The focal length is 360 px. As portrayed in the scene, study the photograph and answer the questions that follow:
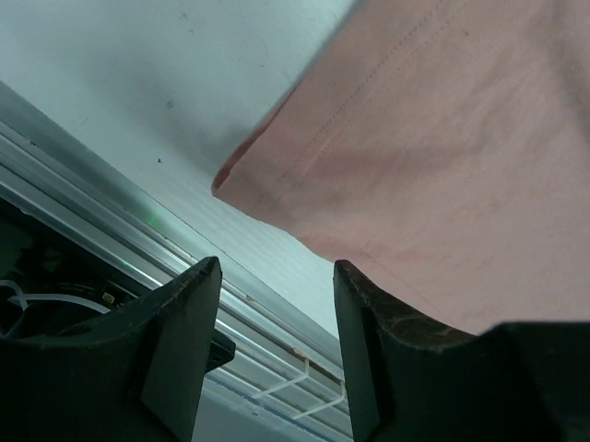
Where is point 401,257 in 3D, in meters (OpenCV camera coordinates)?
(0.063, 0.018, 0.201)

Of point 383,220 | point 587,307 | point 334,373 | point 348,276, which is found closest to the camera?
point 348,276

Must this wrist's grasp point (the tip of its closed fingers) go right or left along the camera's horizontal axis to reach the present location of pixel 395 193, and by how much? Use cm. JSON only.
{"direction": "right", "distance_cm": 5.7}

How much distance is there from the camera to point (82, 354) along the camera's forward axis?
52 mm

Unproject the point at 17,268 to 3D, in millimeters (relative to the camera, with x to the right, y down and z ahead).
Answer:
(-161, 26, 214)

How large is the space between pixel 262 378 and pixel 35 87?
25.3 cm

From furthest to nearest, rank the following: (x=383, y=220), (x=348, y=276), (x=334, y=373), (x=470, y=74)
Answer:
(x=334, y=373) > (x=383, y=220) > (x=470, y=74) > (x=348, y=276)

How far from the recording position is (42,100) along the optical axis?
152mm

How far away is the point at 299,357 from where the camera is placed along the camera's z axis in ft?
0.936

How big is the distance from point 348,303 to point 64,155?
15.4 cm

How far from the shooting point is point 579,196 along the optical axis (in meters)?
0.171

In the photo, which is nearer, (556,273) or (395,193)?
(395,193)

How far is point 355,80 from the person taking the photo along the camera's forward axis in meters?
0.141

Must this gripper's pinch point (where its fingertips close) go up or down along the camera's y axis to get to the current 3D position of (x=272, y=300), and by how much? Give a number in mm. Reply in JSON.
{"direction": "down", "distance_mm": 33}

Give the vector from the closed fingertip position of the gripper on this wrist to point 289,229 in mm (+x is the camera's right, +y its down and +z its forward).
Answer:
(6, -14, 42)

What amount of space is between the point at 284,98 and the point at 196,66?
3.6 cm

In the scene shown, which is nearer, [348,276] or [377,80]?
[348,276]

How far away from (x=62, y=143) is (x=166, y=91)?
63 millimetres

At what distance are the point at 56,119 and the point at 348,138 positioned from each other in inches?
5.04

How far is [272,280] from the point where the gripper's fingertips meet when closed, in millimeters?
70

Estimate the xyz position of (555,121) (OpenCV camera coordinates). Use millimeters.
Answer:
(110, -43, 148)

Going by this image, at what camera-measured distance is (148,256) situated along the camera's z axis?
0.729 feet

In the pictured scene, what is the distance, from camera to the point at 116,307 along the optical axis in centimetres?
21.5

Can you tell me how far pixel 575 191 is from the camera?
0.169 m

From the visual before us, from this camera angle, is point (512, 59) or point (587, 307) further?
point (587, 307)

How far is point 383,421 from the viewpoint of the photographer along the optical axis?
0.073 metres

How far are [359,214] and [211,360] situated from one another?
0.164 metres
